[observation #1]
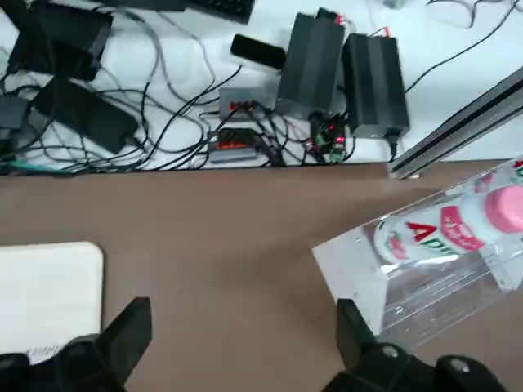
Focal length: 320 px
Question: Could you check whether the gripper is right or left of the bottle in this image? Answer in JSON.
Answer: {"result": "left"}

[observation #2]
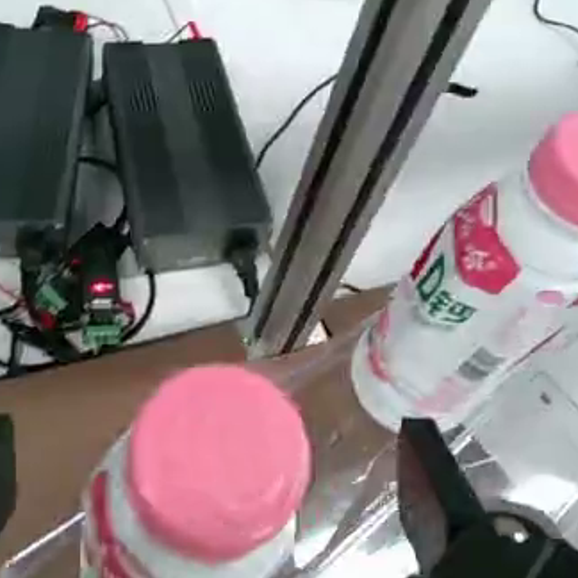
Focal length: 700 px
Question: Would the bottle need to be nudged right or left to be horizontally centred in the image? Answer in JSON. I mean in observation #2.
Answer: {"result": "right"}

